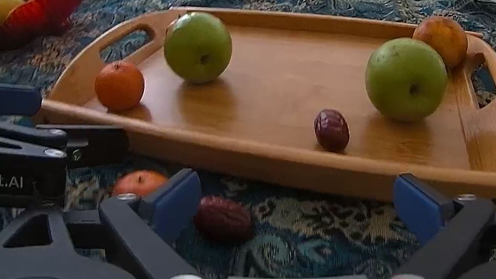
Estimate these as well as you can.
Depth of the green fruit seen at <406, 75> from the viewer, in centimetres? The green fruit seen at <406, 75> sits about 23.3 centimetres away.
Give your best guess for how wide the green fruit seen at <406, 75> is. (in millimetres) That'd be about 54 millimetres.
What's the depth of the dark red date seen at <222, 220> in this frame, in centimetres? It's about 17.2 centimetres away.
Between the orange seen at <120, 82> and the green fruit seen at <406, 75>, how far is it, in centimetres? Somewhere around 20.0 centimetres.
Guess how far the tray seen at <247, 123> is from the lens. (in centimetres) The tray seen at <247, 123> sits about 26.2 centimetres away.
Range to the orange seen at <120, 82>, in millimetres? The orange seen at <120, 82> sits about 259 millimetres away.
